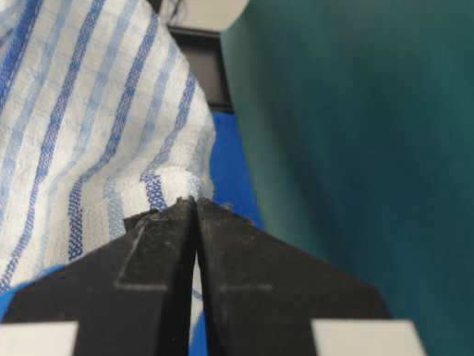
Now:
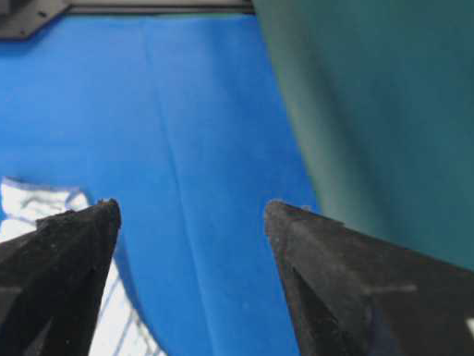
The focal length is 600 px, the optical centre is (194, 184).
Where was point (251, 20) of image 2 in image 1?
[230, 118]
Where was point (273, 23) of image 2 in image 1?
[249, 124]
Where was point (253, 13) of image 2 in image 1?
[231, 112]
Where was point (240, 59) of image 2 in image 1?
[217, 154]
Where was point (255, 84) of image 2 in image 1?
[229, 179]
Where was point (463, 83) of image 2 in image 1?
[420, 201]
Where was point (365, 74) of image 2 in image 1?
[332, 181]
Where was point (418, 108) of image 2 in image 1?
[379, 218]
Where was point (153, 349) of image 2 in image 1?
out of view
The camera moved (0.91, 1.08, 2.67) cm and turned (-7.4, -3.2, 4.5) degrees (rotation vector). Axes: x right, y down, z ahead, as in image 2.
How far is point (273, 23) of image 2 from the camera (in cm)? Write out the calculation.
Same point in image 1: (249, 124)
Lens distortion: small
With the camera's turn undone = (249, 124) rotated by (7.4, 3.2, -4.5) degrees = (276, 38)
Disparity in y = 38 − 23 = 15 px
Pixels from centre = 38 − 184 = -146 px
Depth = (focal length × move down − pixels from centre × move ahead) ÷ disparity = (600 × 1.08 − (-146) × 2.67) ÷ 15 = (648 − (-389.82)) ÷ 15 = 1037.82 ÷ 15 = 69.2 cm
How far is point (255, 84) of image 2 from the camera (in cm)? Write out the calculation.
Same point in image 1: (229, 179)
Lens distortion: small
With the camera's turn undone = (229, 179) rotated by (7.4, 3.2, -4.5) degrees = (260, 97)
Disparity in y = 97 − 84 = 13 px
Pixels from centre = 97 − 184 = -87 px
Depth = (focal length × move down − pixels from centre × move ahead) ÷ disparity = (600 × 1.08 − (-87) × 2.67) ÷ 13 = (648 − (-232.29)) ÷ 13 = 880.29 ÷ 13 = 67.7 cm
